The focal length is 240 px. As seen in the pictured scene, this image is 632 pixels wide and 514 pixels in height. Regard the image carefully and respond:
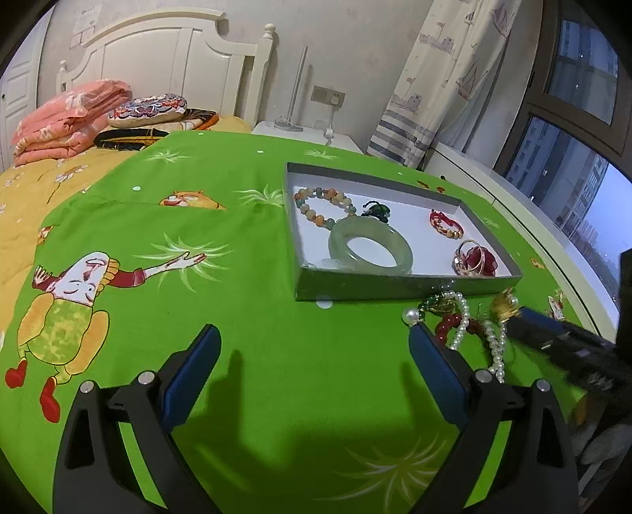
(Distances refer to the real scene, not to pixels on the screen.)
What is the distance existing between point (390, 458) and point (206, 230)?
0.221m

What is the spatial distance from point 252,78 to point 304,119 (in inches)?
14.79

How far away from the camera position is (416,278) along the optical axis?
0.175 m

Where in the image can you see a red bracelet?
[446,223]

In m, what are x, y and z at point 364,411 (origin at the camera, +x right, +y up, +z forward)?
(0.029, -0.088, 0.122)

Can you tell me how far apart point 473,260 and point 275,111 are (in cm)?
125.6

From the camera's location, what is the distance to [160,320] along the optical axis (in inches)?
5.12

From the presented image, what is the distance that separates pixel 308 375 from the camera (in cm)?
13.2

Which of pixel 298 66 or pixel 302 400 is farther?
pixel 298 66

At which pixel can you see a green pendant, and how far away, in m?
(377, 210), 0.283 m

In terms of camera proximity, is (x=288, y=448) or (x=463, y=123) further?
(x=463, y=123)

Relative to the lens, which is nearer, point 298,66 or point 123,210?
point 123,210

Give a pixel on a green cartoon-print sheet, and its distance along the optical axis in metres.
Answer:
[237,277], 0.172 metres

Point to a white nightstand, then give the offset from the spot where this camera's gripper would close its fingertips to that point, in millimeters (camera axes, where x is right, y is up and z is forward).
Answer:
(316,137), offset (6, 625, 937)

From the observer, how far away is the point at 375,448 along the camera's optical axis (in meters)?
0.104

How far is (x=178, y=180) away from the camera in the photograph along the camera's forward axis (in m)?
0.249

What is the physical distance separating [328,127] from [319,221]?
1214 millimetres

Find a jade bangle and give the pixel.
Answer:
(369, 247)

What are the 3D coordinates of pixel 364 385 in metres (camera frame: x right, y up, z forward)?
(0.030, -0.077, 0.134)

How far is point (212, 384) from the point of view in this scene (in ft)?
0.373

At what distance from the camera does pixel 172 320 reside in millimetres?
133

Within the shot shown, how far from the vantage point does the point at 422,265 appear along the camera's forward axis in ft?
0.766

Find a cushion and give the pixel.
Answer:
(148, 109)
